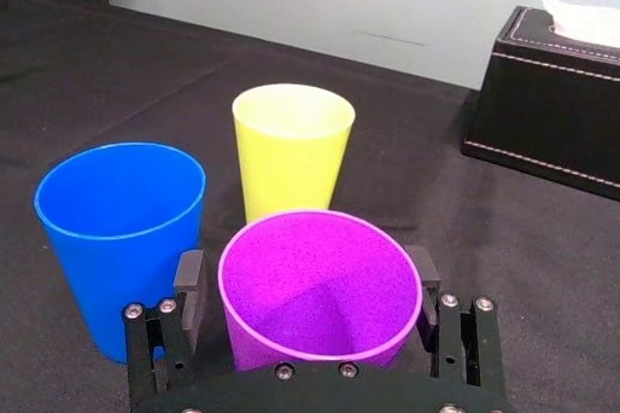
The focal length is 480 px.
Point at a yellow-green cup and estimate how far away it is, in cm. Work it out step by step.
Pixel: (288, 176)
Endpoints: (239, 155), (346, 142)
Size in the image = √((346 − 239)² + (155 − 142)²) = 108 px
Actual size ≈ 5.4 cm
Distance from the camera = focal length × actual size ÷ size in the image = 480 × 5.4 ÷ 108 = 24.0 cm
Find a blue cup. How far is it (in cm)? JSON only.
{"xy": [120, 205], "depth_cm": 22.1}
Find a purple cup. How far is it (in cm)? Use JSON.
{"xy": [319, 285], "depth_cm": 18.8}
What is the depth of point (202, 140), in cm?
37.4
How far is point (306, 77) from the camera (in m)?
0.495
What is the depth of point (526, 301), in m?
0.250
